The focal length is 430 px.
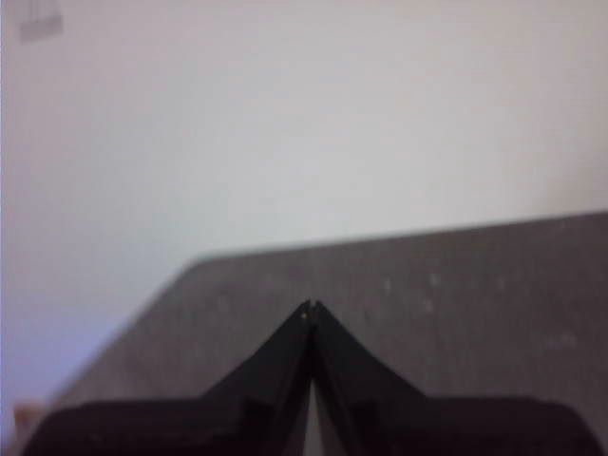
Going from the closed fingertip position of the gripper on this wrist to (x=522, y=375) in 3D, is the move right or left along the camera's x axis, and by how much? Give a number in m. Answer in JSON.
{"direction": "right", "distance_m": 0.197}

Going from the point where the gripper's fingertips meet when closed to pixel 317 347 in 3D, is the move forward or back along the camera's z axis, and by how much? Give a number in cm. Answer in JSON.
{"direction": "back", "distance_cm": 2.7}

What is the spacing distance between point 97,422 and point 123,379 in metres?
0.524

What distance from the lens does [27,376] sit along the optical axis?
3.303 ft

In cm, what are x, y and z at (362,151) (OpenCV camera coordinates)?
(8.9, -13.4, 74.6)

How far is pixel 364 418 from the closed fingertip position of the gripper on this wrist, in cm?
6.8

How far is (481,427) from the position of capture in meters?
0.053

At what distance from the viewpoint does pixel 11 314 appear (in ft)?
3.120

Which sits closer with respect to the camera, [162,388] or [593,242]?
[162,388]

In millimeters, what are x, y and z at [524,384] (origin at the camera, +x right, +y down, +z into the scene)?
(194, 141, 393)

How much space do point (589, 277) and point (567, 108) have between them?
0.957 feet

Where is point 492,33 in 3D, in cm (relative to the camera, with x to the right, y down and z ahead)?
(28.0, -30.2, 67.0)

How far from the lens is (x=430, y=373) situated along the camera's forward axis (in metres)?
0.428

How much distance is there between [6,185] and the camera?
2.796ft

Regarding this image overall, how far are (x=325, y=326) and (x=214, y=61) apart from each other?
2.355 feet

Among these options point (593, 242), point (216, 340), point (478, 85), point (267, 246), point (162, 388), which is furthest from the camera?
point (267, 246)

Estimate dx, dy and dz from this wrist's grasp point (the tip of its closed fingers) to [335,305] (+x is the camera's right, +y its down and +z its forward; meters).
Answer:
(0.034, 0.078, 0.461)

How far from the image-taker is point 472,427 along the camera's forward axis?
0.053 m

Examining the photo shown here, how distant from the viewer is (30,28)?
0.758m

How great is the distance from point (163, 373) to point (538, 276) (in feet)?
1.601

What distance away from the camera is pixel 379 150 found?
0.742m

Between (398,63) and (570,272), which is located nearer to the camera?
(570,272)

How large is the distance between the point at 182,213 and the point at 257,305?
0.943ft

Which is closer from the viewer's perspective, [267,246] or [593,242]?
[593,242]

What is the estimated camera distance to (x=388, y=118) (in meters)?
0.725

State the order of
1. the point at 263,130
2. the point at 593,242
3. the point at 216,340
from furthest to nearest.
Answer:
the point at 263,130 → the point at 593,242 → the point at 216,340

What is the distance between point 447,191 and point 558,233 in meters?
0.181
